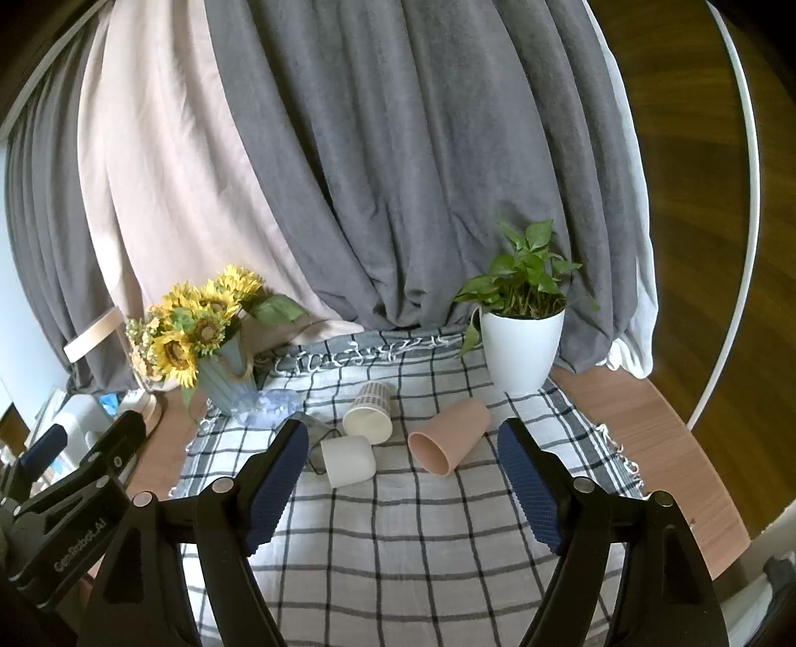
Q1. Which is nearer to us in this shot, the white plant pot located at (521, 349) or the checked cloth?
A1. The checked cloth

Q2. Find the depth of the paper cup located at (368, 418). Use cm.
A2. 43.6 cm

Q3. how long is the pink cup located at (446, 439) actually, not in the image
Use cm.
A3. 11.9 cm

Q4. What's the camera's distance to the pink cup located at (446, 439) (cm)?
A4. 36.1 cm

